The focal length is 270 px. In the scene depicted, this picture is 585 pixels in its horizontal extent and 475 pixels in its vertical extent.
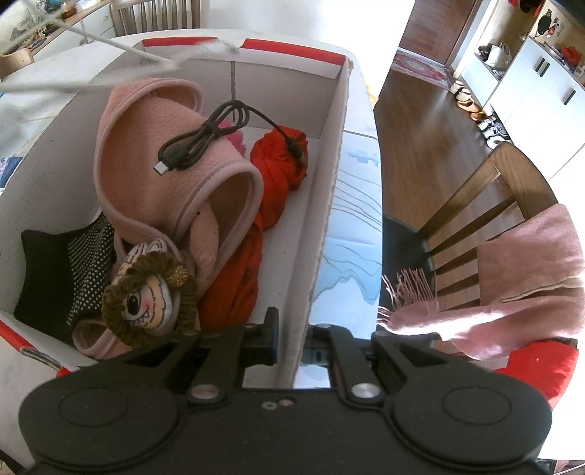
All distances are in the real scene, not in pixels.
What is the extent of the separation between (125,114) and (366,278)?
0.703 ft

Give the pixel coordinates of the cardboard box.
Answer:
[329,204]

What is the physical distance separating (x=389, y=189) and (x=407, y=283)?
778mm

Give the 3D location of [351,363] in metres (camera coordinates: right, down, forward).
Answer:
(0.018, 0.031, 0.069)

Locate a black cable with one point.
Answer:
(204, 135)

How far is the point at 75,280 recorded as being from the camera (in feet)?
0.534

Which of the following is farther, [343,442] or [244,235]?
[244,235]

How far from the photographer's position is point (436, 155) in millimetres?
1376

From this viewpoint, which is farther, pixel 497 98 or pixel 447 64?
pixel 447 64

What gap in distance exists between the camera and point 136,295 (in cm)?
13.1

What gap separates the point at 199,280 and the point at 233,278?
2.3cm

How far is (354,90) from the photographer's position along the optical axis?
1.101ft

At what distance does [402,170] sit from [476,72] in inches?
67.57

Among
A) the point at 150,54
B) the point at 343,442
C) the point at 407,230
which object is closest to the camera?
the point at 343,442

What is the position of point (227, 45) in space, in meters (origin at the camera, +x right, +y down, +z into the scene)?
(-0.054, -0.185, 0.189)

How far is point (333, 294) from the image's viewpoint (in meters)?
0.210

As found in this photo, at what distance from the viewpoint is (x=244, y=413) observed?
4.9cm

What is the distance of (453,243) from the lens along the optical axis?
1.742ft

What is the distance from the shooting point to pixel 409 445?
3.8cm
